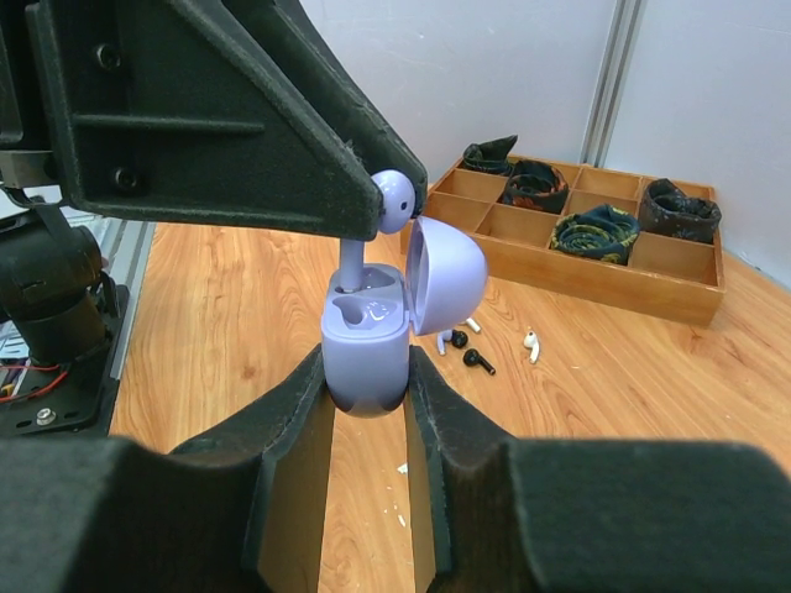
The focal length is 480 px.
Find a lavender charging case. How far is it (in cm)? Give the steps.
Position in the image: (366, 321)
Opposite edges: (329, 386), (454, 228)
Size in pixels = √((454 − 329)² + (386 − 228)²) = 201 px
Actual size ≈ 4.6 cm
Depth = focal length × actual size / size in pixels = 480 × 4.6 / 201 = 11.0 cm
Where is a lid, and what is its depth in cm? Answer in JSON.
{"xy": [446, 264], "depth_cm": 10.4}
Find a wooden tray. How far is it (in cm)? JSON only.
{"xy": [669, 281], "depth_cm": 47.5}
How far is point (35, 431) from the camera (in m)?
0.39
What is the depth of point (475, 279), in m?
0.11
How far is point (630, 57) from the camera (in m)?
0.74
